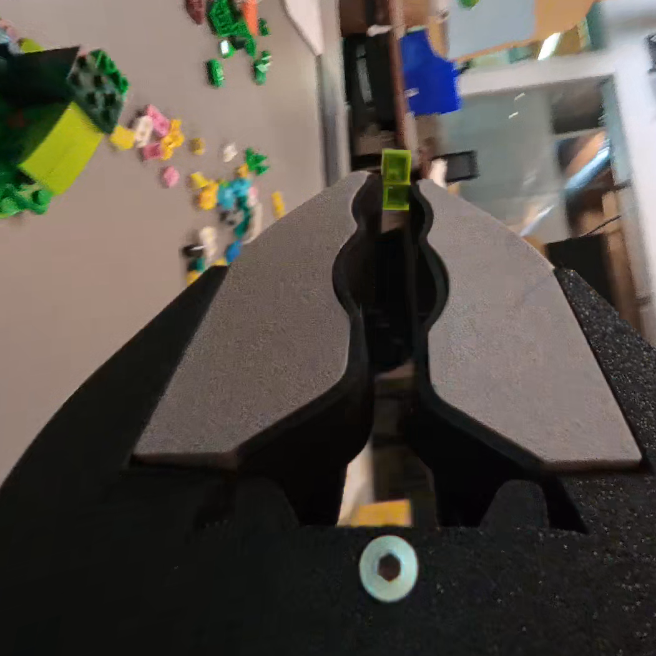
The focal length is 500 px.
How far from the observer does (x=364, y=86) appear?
268.8 cm

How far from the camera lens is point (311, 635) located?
52 millimetres

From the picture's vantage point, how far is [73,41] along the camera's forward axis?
194 mm

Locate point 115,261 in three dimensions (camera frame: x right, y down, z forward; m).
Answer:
(-0.087, -0.032, 0.223)

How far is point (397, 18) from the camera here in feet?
5.865

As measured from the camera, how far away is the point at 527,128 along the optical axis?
3.764 m

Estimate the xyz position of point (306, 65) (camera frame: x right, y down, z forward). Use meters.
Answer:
(-0.025, -0.313, 0.548)

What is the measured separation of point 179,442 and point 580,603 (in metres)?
0.049

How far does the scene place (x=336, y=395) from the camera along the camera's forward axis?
0.243 feet

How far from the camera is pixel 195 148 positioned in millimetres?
284

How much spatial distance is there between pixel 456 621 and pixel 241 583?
20 mm

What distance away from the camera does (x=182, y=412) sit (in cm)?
7.5
